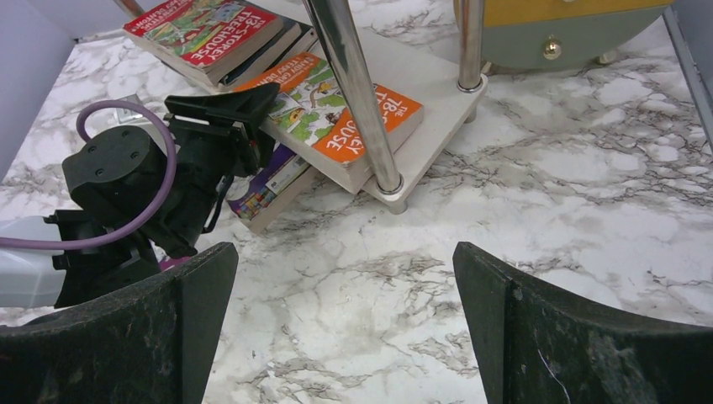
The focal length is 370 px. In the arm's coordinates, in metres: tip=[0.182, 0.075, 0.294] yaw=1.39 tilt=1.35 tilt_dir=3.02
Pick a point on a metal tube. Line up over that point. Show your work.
Metal tube: pixel (340, 21)
Where the gripper would land: (417, 334)
Error right in the image ≈ -0.004 m
Error up in the image ≈ 0.145 m
Image right, in the arm's axes = (cos(yaw), sin(yaw)) = (cos(1.39), sin(1.39)) = (0.180, 0.984)
Image up, in the arm's axes = (-sin(yaw), cos(yaw)) = (-0.984, 0.180)
Move = error right × image right + error up × image up = -0.004 × (0.180, 0.984) + 0.145 × (-0.984, 0.180) = (-0.143, 0.022) m
Target = tip + move = (0.182, 0.075) + (-0.143, 0.022) = (0.039, 0.097) m
Length of the move = √((-0.143)² + 0.022²) = 0.145 m
Lined up to begin with (within 0.02 m)? 0.145 ≥ 0.02, so no
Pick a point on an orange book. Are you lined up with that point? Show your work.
Orange book: pixel (310, 125)
Where the gripper would land: (417, 334)
Error right in the image ≈ -0.086 m
Error up in the image ≈ 0.206 m
Image right, in the arm's axes = (cos(yaw), sin(yaw)) = (cos(1.39), sin(1.39)) = (0.180, 0.984)
Image up, in the arm's axes = (-sin(yaw), cos(yaw)) = (-0.984, 0.180)
Move = error right × image right + error up × image up = -0.086 × (0.180, 0.984) + 0.206 × (-0.984, 0.180) = (-0.218, -0.048) m
Target = tip + move = (0.182, 0.075) + (-0.218, -0.048) = (-0.036, 0.027) m
Length of the move = √((-0.218)² + (-0.048)²) = 0.223 m
Lined up (within 0.02 m)? 0.223 ≥ 0.02, so no
